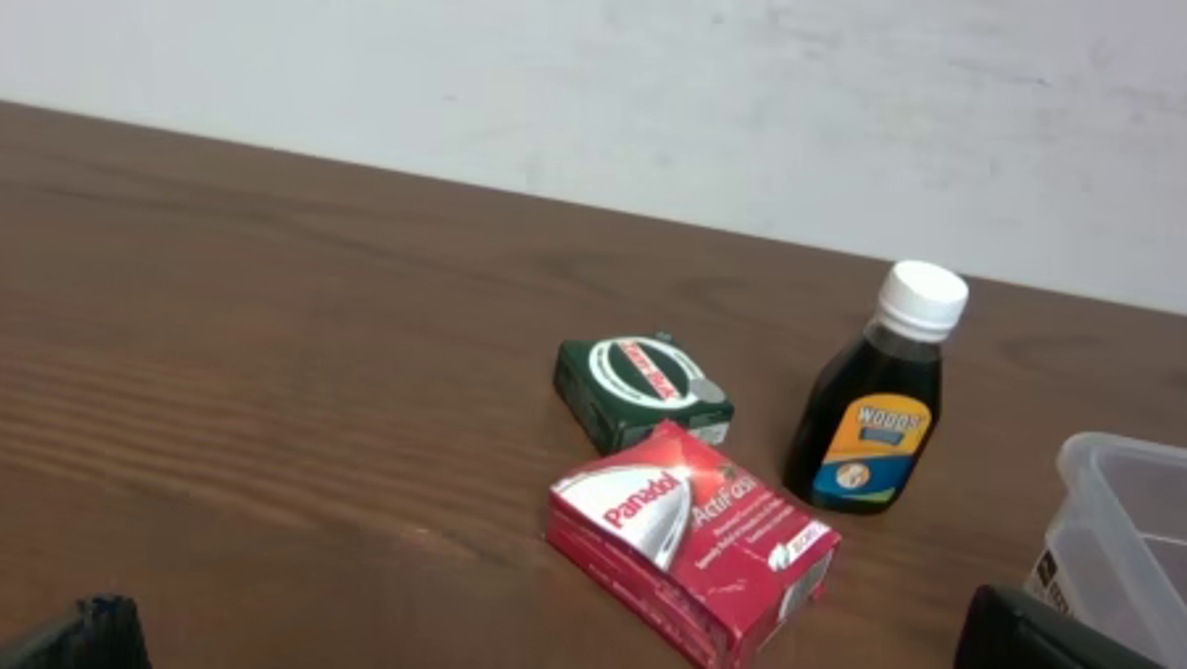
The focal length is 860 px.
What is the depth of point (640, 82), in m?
0.564
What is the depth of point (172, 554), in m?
0.303
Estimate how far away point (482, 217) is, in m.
0.580
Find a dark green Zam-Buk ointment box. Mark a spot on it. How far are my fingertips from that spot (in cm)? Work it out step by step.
Where the fingertips would meet: at (525, 634), depth ~ 9.5 cm
Dark green Zam-Buk ointment box: at (635, 385), depth ~ 38.8 cm
Forward = object depth - fingertip depth = 38.8 - 9.5 = 29.3 cm
Right of the fingertips ~ 4.7 cm
Down from the fingertips ~ -0.9 cm
Total distance = sqrt(forward**2 + right**2 + down**2) = sqrt(29.3**2 + 4.7**2 + (-0.9)**2) = 29.7 cm
